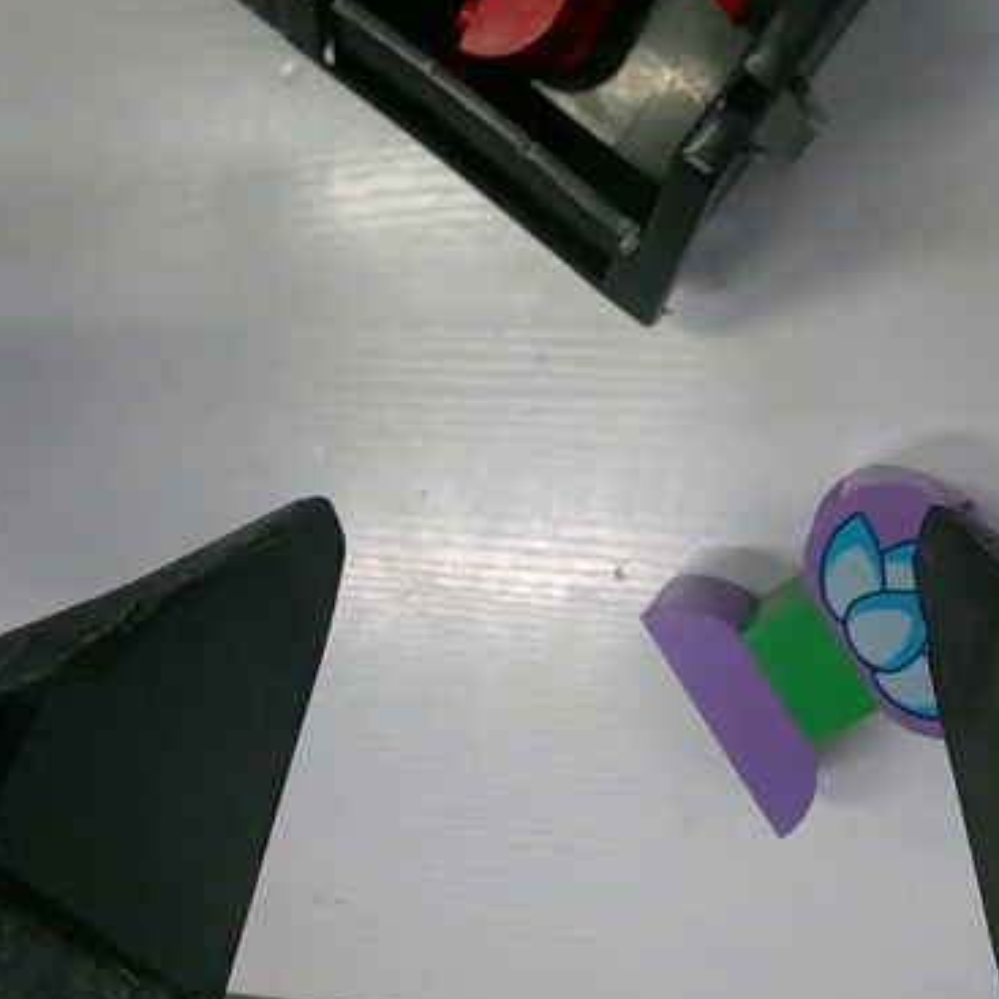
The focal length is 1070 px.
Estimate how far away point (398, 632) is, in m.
0.307
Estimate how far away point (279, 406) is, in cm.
30.9
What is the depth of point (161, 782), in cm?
9.9
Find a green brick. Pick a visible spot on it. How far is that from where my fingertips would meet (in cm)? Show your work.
Where the fingertips would meet: pixel (623, 531), depth ~ 14.9 cm
Green brick: pixel (788, 635), depth ~ 25.5 cm
Ahead = object depth - fingertip depth = 25.5 - 14.9 = 10.6 cm
Right of the fingertips ~ 3.5 cm
Down from the fingertips ~ 3.8 cm
Total distance = sqrt(ahead**2 + right**2 + down**2) = sqrt(10.6**2 + 3.5**2 + 3.8**2) = 11.8 cm
